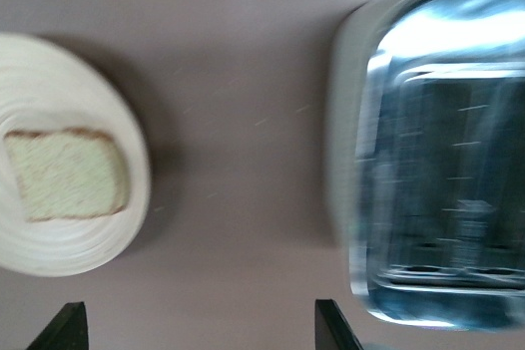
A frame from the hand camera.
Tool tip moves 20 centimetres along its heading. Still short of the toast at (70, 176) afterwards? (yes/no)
yes
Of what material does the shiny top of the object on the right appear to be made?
It appears to be made of polished metal.
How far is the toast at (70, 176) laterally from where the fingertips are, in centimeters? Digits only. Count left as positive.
18.0
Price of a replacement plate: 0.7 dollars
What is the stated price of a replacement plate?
The stated price of a replacement plate is 0.7 dollars.
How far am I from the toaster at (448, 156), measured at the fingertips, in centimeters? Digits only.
19.8
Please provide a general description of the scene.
A slice of bread rests on a white plate at the left of a plain, greyish surface. At the right is a shiny appliance that resembles a toaster, somewhat blurred and partly out of frame. Two dark gripper fingers are visible along the bottom edge.
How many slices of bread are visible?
One slice
